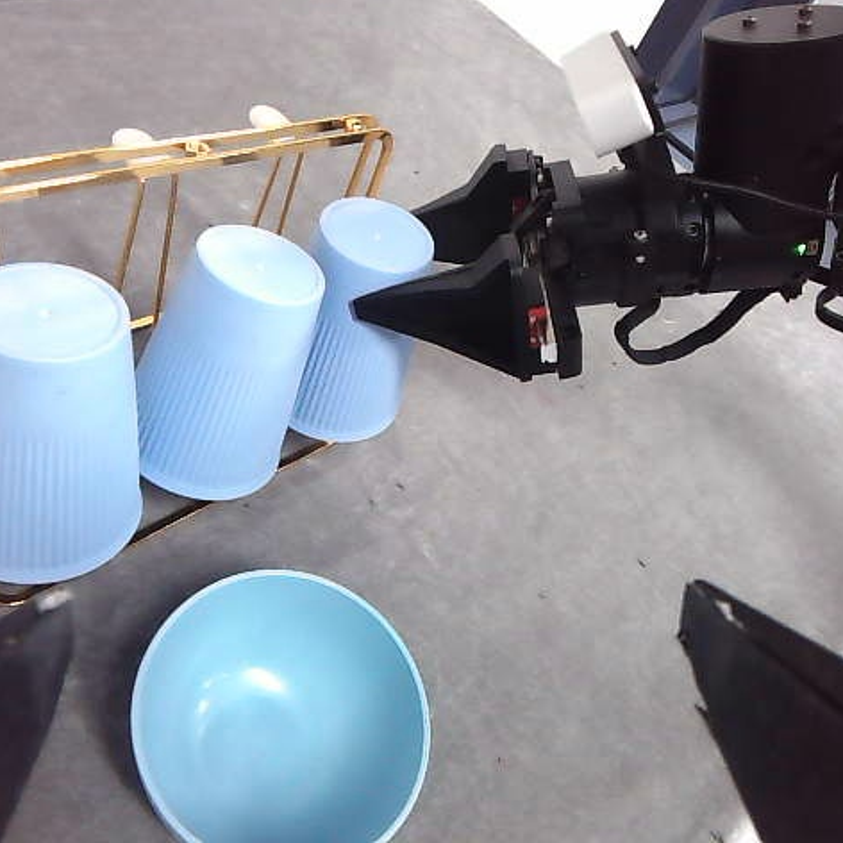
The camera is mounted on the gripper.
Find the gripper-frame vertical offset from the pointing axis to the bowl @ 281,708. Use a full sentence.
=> The gripper's vertical error to the bowl @ 281,708, expressed in its own frame, is 18.2 centimeters down.
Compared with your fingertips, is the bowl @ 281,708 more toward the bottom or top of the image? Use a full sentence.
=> The bowl @ 281,708 is nearer the bottom of the image than the fingertips.
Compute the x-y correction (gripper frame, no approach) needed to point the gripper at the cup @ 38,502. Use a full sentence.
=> Aligning the claw with the cup @ 38,502 in the gripper's own frame takes 12.9 centimeters to the left and 6.7 centimeters down.
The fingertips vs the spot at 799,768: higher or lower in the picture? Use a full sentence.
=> In the picture, the fingertips appear higher than the spot at 799,768.
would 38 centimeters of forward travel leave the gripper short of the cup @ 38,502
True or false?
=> false
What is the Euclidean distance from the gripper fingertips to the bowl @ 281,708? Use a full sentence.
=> Measured from the fingertips, the bowl @ 281,708 is 26.9 centimeters away.
